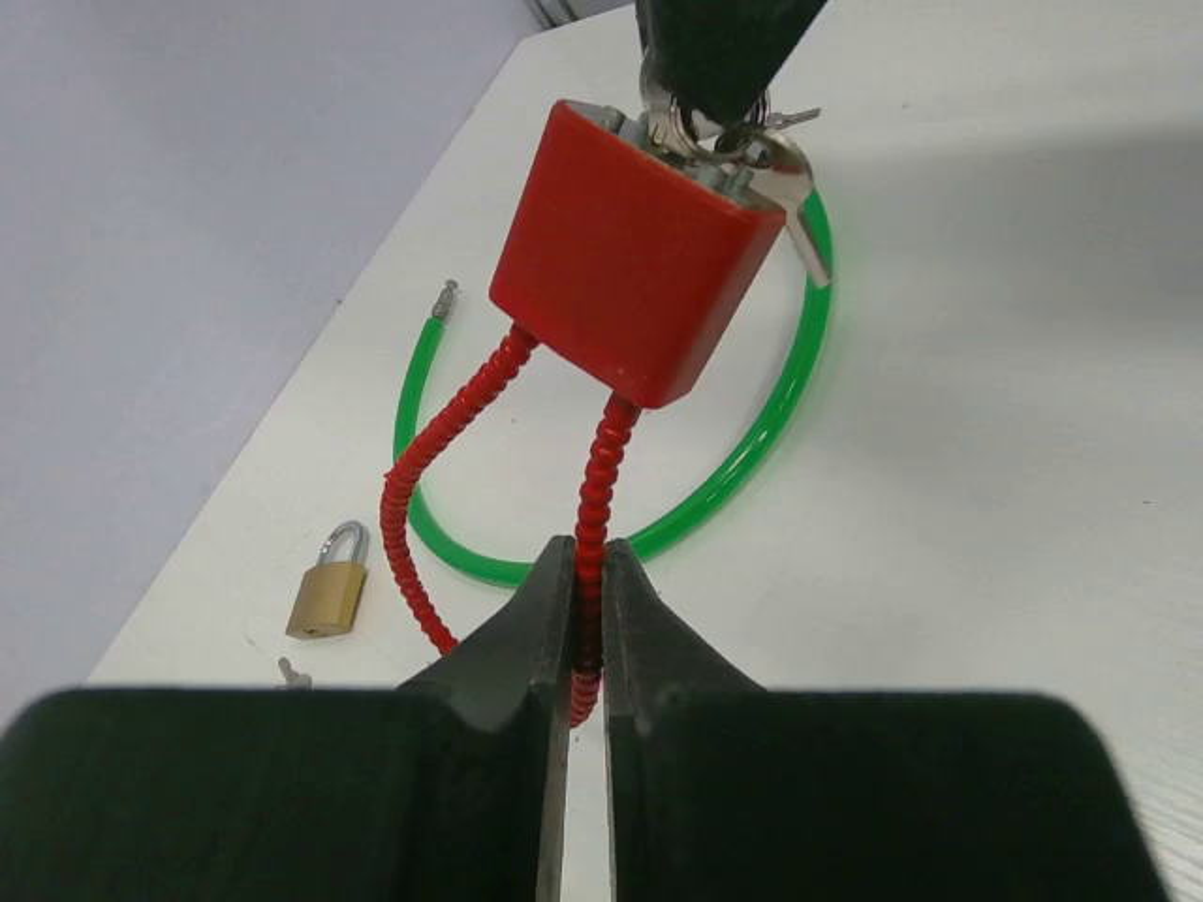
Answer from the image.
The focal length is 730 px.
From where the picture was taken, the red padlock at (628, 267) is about 9.6 cm away.
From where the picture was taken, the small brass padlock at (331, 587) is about 41.8 cm away.
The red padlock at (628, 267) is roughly 3.3 cm across.
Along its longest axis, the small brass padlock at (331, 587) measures 7.6 cm.
